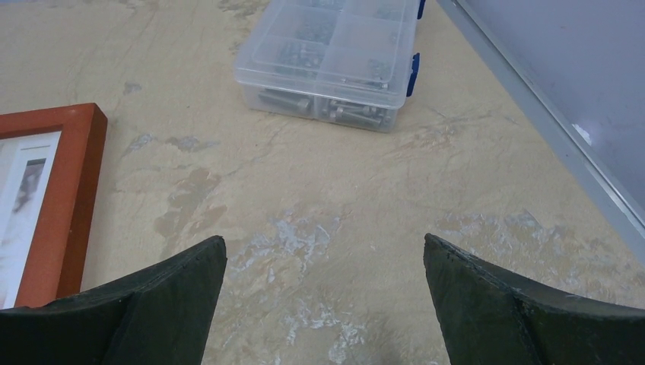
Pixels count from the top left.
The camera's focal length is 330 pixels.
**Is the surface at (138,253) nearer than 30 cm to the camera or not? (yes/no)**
yes

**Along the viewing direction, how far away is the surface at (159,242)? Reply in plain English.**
From the viewpoint of this photo, the surface at (159,242) is 21.7 cm away.

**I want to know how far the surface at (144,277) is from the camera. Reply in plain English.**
Seen from the camera, the surface at (144,277) lies at a depth of 9.2 cm.

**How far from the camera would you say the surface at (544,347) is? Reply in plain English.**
The estimated depth of the surface at (544,347) from the camera is 6.7 cm.

